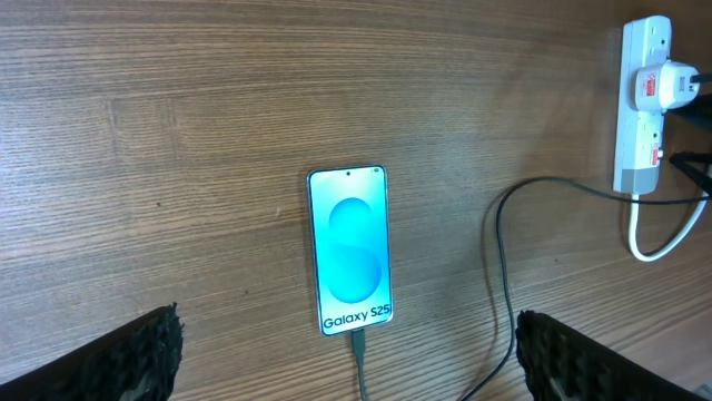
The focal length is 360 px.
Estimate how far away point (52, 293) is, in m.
0.24
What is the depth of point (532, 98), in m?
0.39
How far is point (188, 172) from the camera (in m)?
0.26
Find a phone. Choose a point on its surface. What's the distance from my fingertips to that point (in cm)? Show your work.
Where the fingertips would meet: at (353, 329), depth ≈ 9.5 cm
Phone: at (347, 189), depth ≈ 30.5 cm
Forward = object depth - fingertip depth = 30.5 - 9.5 = 21.0 cm
Right of the fingertips ≈ -0.7 cm
Down from the fingertips ≈ -4.4 cm
Total distance = sqrt(forward^2 + right^2 + down^2) = sqrt(21.0^2 + (-0.7)^2 + (-4.4)^2) = 21.5 cm
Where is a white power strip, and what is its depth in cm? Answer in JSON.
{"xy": [646, 32], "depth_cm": 41.2}
